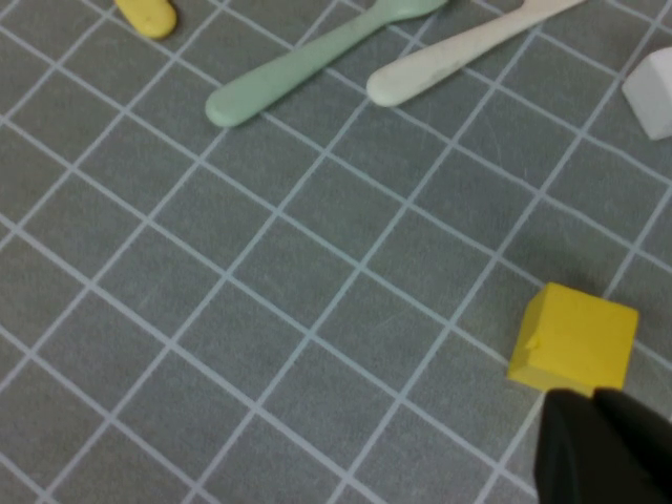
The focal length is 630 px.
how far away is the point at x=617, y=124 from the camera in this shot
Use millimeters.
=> 315
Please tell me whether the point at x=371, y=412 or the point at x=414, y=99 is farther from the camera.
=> point at x=414, y=99
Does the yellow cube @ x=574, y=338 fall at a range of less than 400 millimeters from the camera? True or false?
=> True
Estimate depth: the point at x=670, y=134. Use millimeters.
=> 309
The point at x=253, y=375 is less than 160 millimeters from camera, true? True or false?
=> False
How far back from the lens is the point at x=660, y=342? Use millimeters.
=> 279
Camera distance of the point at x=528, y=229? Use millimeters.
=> 298
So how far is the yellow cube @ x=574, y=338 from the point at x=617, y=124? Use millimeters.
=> 129
